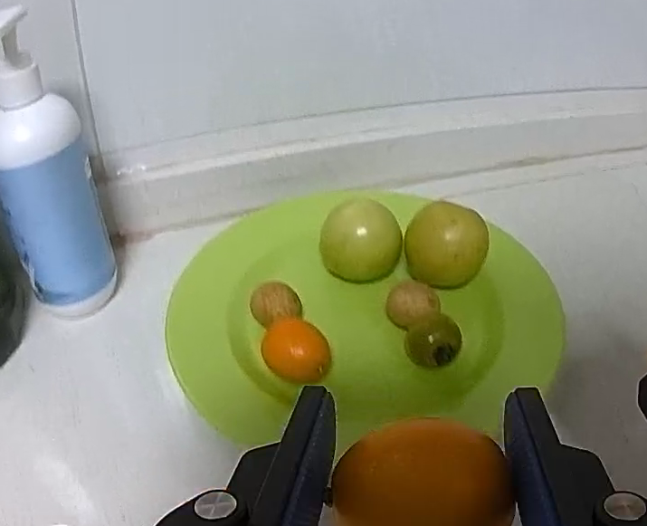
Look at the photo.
What distance separates the spot at pixel (519, 90) from the camera? Answer in meters.
=> 0.440 metres
The spot at pixel (646, 368) and the spot at pixel (590, 319): distance? Answer in meters.
=> 0.050 metres
Work out how far the spot at pixel (590, 319) is from the camera's viewpoint. Answer in meters.
=> 0.313 metres
how far the spot at pixel (519, 90) from the spot at pixel (381, 346)
Answer in meters.
=> 0.275 metres
Would the spot at pixel (63, 147) be more than 0.63 metres from the camera in this shot? Write 1 for yes and 0 for no.
=> 0
Estimate the distance between the camera and the spot at pixel (203, 369). Answer in meters.
=> 0.276 metres
